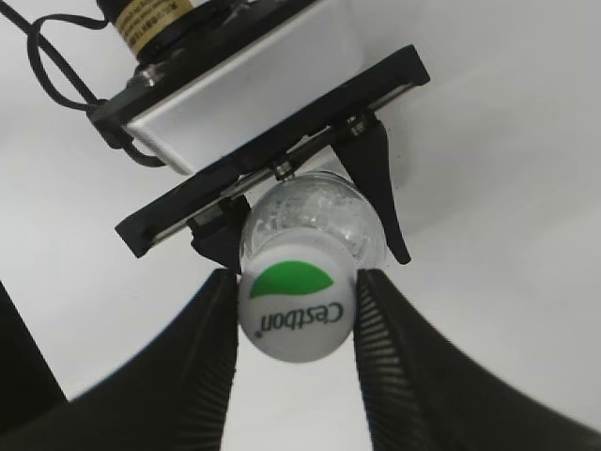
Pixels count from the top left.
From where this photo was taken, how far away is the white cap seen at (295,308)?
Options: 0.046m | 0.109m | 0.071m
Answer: 0.109m
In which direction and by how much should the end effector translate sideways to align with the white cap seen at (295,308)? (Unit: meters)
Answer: left 0.001m
